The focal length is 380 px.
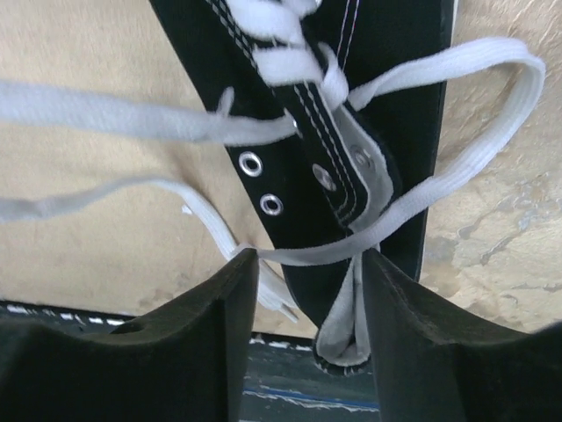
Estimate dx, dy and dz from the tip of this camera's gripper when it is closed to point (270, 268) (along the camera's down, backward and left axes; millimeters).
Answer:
(13, -55, 17)

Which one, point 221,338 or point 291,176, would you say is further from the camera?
point 291,176

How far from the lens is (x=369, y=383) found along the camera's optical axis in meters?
0.259

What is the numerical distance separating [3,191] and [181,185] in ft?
0.322

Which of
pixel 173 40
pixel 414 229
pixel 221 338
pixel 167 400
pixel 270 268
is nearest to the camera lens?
pixel 167 400

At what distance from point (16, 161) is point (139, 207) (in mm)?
60

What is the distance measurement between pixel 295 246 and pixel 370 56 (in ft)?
0.238

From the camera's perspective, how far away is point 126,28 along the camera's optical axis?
14.3cm

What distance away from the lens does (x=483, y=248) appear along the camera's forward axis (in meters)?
0.176

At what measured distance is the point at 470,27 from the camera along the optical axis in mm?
121

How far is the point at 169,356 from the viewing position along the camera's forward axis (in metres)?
0.061

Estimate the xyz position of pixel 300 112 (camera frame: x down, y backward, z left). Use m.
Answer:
(-0.024, -0.095, -0.005)

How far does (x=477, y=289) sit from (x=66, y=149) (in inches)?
8.42

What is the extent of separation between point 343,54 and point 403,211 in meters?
0.054

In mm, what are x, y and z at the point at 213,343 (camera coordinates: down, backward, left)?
(29, -85, 15)

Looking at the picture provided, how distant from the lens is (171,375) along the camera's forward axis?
61 millimetres

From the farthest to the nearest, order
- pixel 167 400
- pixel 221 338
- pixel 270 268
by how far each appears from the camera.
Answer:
pixel 270 268, pixel 221 338, pixel 167 400

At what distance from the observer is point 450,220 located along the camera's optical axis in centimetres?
16.9

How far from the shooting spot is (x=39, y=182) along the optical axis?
0.653ft

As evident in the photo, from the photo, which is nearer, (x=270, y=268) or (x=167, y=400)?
(x=167, y=400)

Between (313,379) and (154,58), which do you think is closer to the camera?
(154,58)

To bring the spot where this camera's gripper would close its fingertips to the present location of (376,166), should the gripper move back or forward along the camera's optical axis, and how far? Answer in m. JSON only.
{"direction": "back", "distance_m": 0.045}

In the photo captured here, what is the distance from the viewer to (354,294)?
0.150m

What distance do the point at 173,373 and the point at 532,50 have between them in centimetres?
14.2

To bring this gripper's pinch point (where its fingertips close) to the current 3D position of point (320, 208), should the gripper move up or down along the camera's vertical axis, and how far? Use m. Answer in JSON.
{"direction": "up", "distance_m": 0.018}

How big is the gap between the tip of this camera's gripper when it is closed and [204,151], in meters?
0.066

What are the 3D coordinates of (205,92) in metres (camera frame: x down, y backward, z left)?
(-0.036, -0.119, 0.023)
